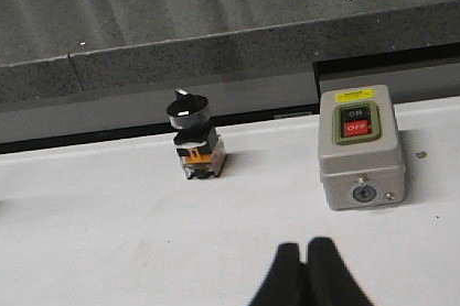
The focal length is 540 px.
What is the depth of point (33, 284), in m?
0.384
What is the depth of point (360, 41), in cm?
47.8
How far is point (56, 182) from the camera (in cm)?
50.2
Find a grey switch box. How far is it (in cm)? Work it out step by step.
Location: (361, 156)
Endpoints: (319, 153), (399, 142)
Span in the image = √((399 − 319)² + (153 − 142)²) = 81 px
Actual span ≈ 5.6 cm
Depth = focal length × actual span ÷ span in the image = 540 × 5.6 ÷ 81 = 37.3 cm
